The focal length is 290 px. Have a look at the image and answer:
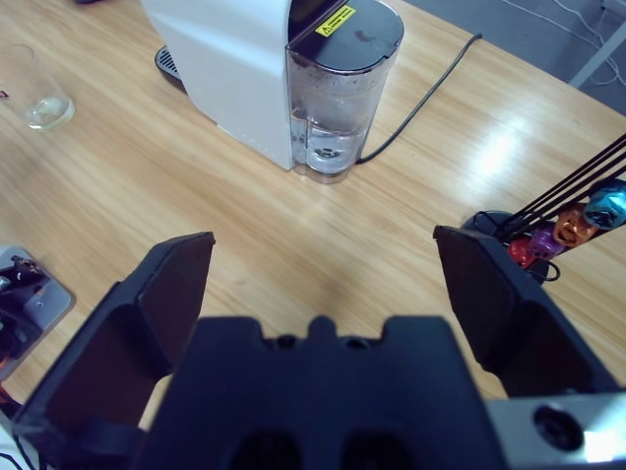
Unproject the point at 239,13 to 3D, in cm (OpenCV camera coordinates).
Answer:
(-5.9, -17.7, 24.1)

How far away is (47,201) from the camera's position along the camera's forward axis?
369 millimetres

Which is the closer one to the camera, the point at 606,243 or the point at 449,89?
the point at 606,243

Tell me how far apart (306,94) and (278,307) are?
0.22 metres

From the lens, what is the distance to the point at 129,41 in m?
0.48

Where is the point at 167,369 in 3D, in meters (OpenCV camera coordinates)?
(-0.042, 0.039, 0.084)

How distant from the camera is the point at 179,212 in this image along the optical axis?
0.37 metres

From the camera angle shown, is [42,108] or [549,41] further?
[549,41]

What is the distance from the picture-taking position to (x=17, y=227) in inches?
13.96

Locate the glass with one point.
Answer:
[36,93]

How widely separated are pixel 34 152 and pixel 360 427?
1.764 ft

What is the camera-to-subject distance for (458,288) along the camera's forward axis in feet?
0.32

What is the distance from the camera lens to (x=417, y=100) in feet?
1.48

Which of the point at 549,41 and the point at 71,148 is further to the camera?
the point at 549,41

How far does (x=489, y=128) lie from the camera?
0.43 m

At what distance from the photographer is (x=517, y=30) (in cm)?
170.5

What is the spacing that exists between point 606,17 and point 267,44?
242.9 centimetres

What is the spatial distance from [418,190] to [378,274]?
0.432 ft
